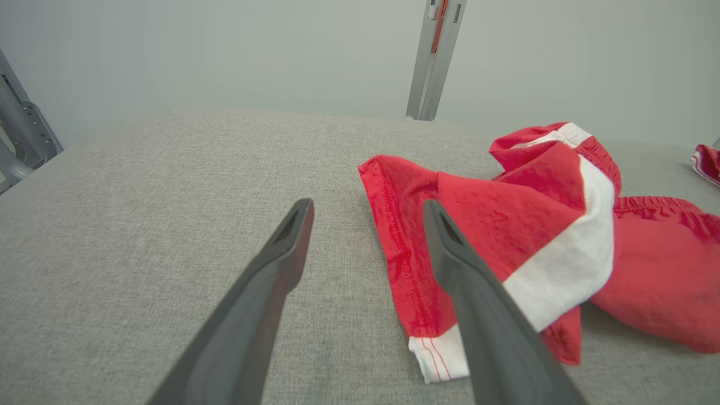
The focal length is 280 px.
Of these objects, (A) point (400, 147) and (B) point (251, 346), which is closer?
(B) point (251, 346)

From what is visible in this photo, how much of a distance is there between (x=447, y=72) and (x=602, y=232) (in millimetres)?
609

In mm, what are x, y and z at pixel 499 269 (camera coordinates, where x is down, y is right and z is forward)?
(42, 75, 145)

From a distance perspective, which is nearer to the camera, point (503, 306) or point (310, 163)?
point (503, 306)

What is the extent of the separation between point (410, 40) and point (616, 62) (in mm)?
507

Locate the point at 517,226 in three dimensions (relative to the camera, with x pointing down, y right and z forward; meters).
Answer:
(0.019, 0.083, 0.144)

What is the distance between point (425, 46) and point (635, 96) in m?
0.58

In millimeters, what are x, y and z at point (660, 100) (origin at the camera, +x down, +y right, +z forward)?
(-243, 811, 698)

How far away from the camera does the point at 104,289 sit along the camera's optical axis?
168 millimetres

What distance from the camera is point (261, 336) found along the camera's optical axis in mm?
64

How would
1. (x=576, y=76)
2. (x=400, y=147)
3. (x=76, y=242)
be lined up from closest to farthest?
(x=76, y=242), (x=400, y=147), (x=576, y=76)

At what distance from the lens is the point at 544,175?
6.39 inches

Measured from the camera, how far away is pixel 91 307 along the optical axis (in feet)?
0.52

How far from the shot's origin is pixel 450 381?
0.15 meters

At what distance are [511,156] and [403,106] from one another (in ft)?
1.81

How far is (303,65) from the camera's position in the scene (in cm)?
64.6

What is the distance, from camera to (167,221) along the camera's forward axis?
0.21 metres

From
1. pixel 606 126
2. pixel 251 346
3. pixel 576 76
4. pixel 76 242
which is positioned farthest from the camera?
pixel 606 126

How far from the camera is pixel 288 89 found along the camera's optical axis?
678mm

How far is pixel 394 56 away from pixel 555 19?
0.36m

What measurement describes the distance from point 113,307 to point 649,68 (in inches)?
42.08

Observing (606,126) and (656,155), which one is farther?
(606,126)

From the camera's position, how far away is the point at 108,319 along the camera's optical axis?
0.15 meters
